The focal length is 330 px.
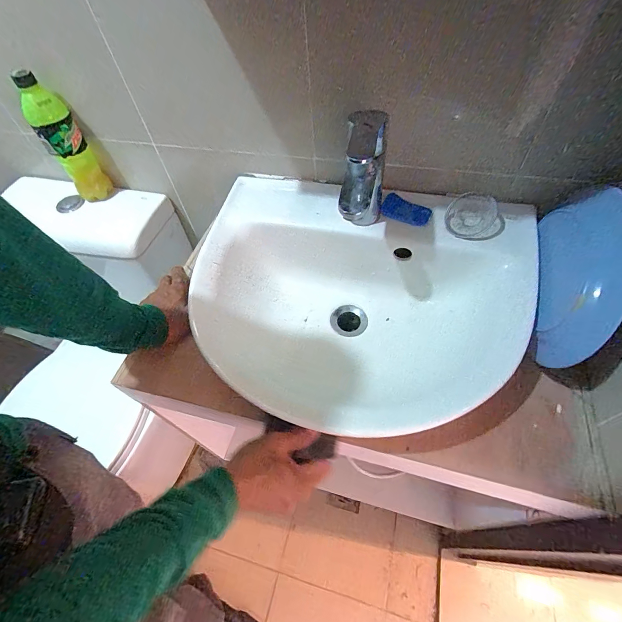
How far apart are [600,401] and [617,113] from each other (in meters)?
0.329

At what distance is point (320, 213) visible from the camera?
0.541m

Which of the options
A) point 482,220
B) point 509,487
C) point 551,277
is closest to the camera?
point 509,487

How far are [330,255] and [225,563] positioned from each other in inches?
36.76

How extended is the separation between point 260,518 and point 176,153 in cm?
101.4

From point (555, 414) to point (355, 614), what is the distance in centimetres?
82.8

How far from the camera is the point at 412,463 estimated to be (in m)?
0.404

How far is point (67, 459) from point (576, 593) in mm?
1198

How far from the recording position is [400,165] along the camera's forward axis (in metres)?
0.480

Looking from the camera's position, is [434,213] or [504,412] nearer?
[504,412]

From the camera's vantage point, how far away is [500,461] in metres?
0.388

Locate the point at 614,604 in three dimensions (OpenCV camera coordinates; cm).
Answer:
(74.2, 71.7, 80.5)

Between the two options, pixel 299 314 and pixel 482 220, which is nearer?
pixel 482 220

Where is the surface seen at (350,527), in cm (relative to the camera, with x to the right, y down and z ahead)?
(11.9, 65.3, 99.2)

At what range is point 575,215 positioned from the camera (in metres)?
0.417

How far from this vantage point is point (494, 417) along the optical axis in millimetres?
414

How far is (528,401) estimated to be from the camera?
1.395 ft

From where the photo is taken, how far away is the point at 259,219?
0.554 m

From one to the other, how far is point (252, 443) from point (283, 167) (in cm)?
43.9

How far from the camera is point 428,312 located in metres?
0.531

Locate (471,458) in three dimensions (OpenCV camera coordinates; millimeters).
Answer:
(191, 176, 394)

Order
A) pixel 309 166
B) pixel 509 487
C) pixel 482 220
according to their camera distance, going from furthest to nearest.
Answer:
pixel 309 166
pixel 482 220
pixel 509 487
